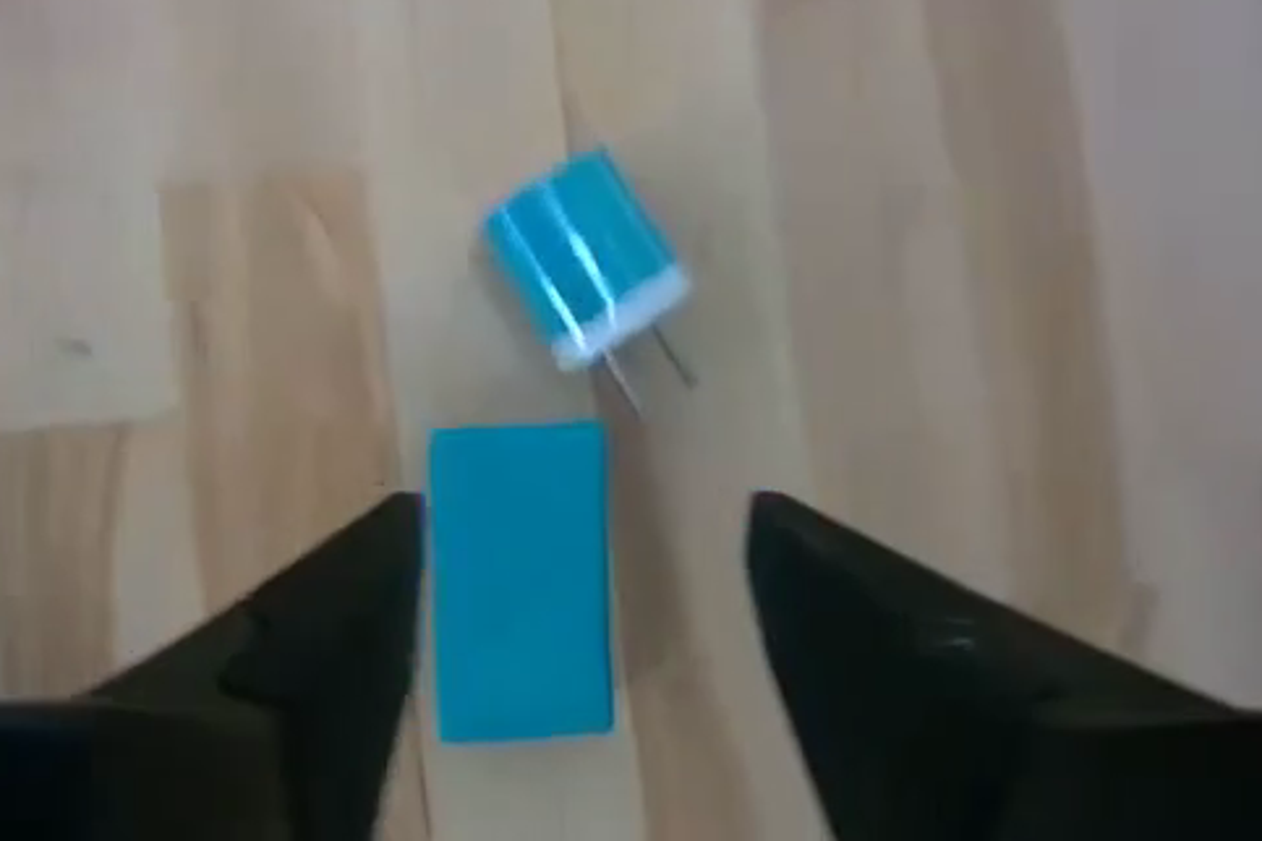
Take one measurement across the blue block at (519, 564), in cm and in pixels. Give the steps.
Real size ≈ 5.9 cm
Edges: (515, 426), (525, 737)
Size in the image = √((525 - 515)² + (737 - 426)²) = 311 px
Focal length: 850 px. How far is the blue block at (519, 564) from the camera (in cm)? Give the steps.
Depth = focal length · real size / size in the image = 850 · 5.9 / 311 = 16.1 cm
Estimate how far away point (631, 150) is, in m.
0.187
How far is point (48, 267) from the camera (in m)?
0.171
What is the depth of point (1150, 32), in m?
0.204
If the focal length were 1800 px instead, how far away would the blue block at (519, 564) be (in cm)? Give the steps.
Depth = focal length · real size / size in the image = 1800 · 5.9 / 311 = 34.1 cm
